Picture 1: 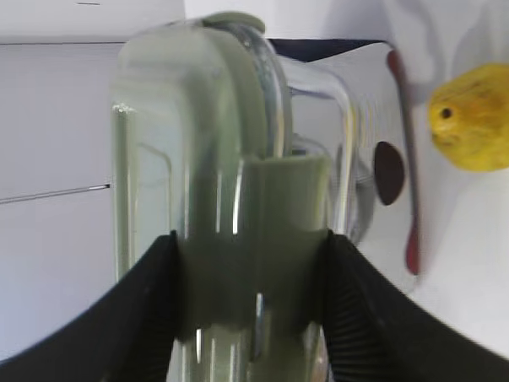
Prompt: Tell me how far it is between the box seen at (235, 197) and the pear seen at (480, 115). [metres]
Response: 0.198 metres

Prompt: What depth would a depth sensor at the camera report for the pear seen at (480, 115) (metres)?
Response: 0.236 metres

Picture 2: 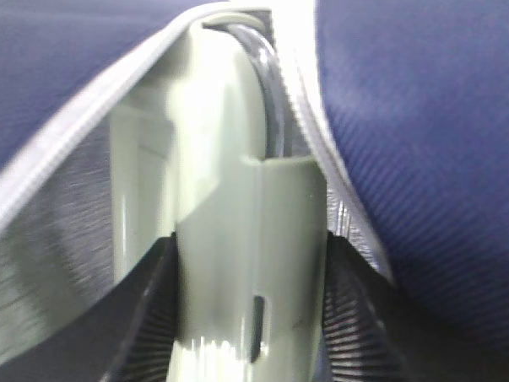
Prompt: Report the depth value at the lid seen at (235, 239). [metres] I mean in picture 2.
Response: 0.095 metres

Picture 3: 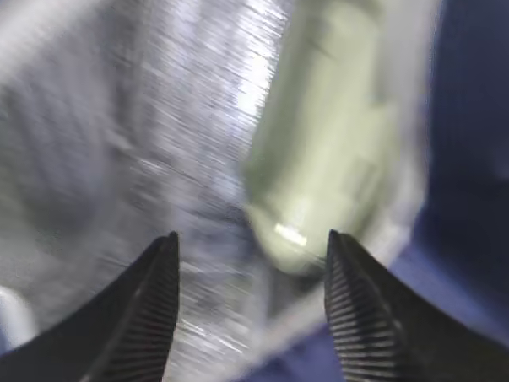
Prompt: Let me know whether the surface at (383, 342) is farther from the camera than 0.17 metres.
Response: no

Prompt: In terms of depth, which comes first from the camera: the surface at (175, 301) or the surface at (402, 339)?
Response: the surface at (402, 339)

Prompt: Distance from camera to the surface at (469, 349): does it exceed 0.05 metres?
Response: yes

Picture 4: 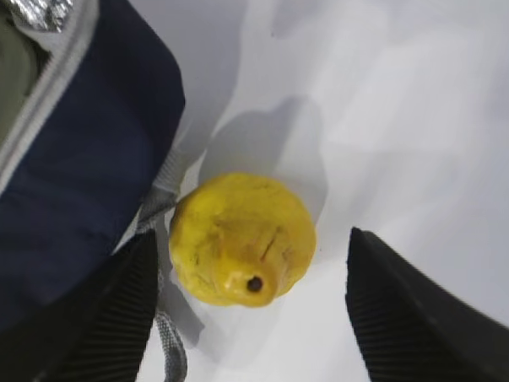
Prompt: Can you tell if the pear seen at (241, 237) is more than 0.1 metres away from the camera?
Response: yes

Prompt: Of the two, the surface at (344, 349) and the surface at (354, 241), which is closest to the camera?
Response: the surface at (354, 241)

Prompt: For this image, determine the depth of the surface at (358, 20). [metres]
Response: 0.246 metres

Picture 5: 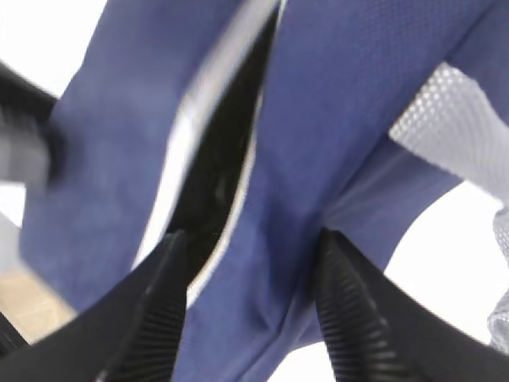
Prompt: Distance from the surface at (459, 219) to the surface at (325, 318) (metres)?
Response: 0.231 metres

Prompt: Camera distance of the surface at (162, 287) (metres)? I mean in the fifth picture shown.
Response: 0.094 metres

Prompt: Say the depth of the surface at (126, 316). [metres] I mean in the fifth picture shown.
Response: 0.078 metres

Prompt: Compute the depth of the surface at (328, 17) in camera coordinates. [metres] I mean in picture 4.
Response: 0.249 metres

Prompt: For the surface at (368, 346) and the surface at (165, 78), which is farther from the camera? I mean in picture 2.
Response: the surface at (165, 78)

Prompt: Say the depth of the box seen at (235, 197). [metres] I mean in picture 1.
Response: 0.094 metres

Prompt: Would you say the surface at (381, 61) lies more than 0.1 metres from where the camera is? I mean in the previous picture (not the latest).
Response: yes

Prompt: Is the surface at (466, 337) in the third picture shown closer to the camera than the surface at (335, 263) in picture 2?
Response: yes

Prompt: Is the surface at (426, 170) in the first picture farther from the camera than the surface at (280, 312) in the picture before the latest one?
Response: yes

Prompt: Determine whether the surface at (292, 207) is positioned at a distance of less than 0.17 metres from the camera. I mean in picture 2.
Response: yes

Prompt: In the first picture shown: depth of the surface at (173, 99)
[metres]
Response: 0.106 metres

